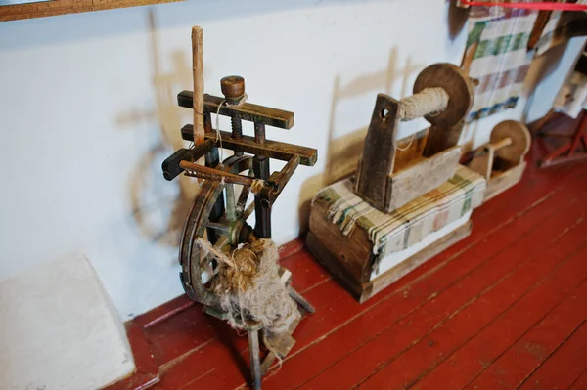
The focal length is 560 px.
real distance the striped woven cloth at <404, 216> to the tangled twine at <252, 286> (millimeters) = 673
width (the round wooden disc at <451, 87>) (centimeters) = 21
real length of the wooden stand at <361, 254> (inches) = 23
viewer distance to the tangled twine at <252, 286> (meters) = 1.57
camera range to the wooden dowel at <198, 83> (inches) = 55
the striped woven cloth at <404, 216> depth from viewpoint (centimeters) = 198
